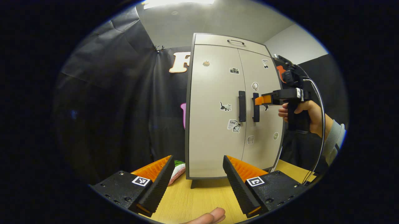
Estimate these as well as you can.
Query: Give me the range from the camera to the point at column 151, row 112. Answer in a sentence.
Result: I'd estimate 32.1in.
Query: Roughly how far is the pale double-door shoe cabinet located at column 215, row 149 from the small handle located at column 236, row 41 in the actual scene? Tell me briefly.
Result: Just about 27.9in.
Query: How far away does the point at column 235, row 68 sit from the point where this was shot? Answer in a sentence.
Result: The camera is 16.5in from the point at column 235, row 68.
Query: What's the straight distance from the point at column 159, row 75 over to the point at column 258, row 72? Answer in a sentence.
Result: The distance is about 32.4in.
Query: What is the distance between the camera and the small handle located at column 236, row 41? Answer in a sentence.
Result: I'd say 17.1in.
Query: The point at column 136, row 119 and the point at column 131, row 52: distance? Answer in a sentence.
Result: It comes to 23.1in.
Query: How much distance separates the camera from the pale double-door shoe cabinet located at column 215, row 149? Tell me briefly.
Result: Estimated at 15.8in.
